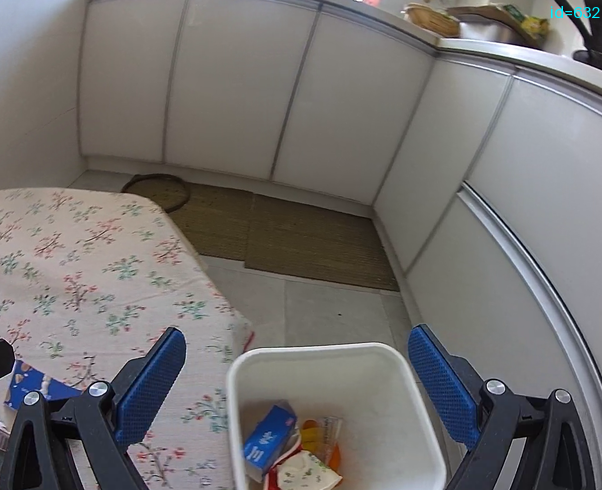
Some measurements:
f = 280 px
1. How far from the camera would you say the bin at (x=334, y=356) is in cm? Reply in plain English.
31.7cm.
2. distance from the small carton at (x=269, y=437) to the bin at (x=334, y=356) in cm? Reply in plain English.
About 15.3cm, straight-line.
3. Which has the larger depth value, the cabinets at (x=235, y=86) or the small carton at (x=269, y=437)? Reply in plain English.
The cabinets are further away.
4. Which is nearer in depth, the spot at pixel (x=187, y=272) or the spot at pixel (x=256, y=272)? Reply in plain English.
The spot at pixel (x=187, y=272) is in front.
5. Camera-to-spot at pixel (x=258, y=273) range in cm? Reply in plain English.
74.2cm or so.
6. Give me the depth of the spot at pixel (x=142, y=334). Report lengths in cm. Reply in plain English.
The camera is 25.7cm from the spot at pixel (x=142, y=334).
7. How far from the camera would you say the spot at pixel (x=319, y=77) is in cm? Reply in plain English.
I'd say 74.8cm.
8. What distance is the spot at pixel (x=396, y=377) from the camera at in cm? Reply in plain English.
Its depth is about 31.9cm.
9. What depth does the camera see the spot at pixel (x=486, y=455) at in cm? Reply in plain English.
The spot at pixel (x=486, y=455) sits about 3.8cm away.
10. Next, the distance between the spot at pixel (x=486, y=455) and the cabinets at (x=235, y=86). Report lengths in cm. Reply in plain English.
Estimated: 92.7cm.
